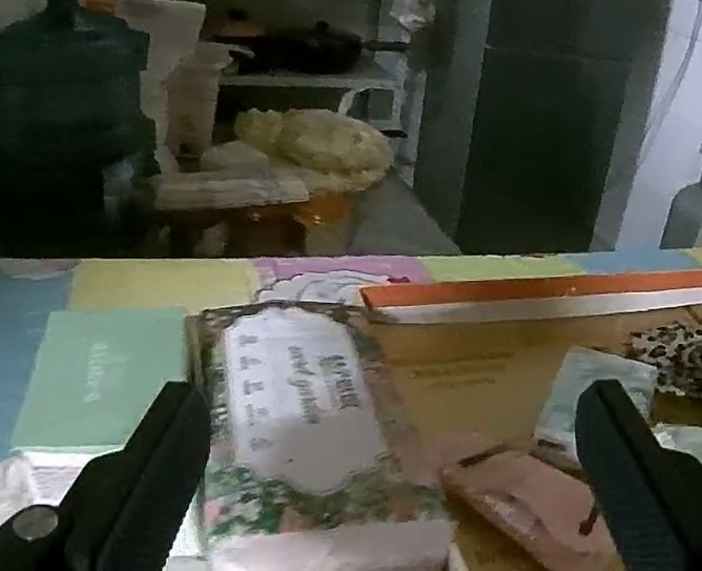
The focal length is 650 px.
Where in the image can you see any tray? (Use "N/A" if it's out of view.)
(x=561, y=301)
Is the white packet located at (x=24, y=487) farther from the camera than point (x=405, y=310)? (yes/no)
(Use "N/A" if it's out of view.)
No
